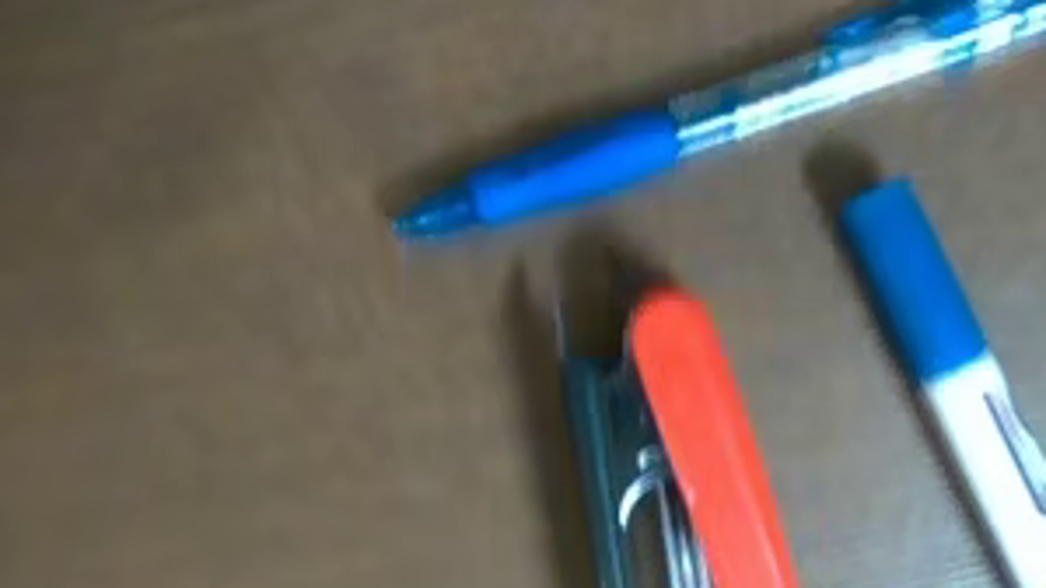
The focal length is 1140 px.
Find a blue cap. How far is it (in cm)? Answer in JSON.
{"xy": [907, 274], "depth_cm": 21.6}
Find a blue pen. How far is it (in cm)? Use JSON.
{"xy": [970, 19], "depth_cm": 21.8}
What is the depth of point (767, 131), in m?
0.227
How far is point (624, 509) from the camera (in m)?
0.216
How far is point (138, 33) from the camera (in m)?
0.224
